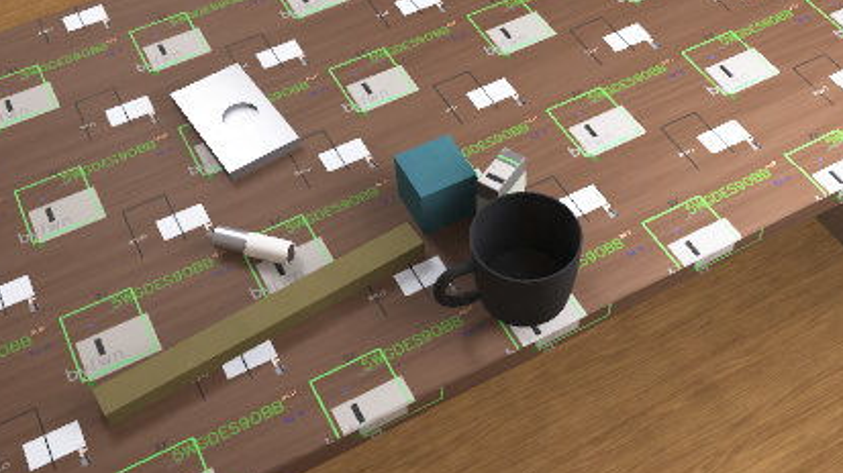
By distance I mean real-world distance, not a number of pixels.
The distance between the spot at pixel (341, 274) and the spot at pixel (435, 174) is 11.7 cm.
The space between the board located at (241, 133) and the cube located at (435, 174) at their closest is 11.4 cm.
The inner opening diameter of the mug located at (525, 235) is 8.6 cm.
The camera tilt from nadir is 37 degrees.
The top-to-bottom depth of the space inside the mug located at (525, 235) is 7.0 cm.
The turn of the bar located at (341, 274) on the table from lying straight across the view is 32 degrees.
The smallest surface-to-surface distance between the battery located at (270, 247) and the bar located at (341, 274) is 2.6 cm.
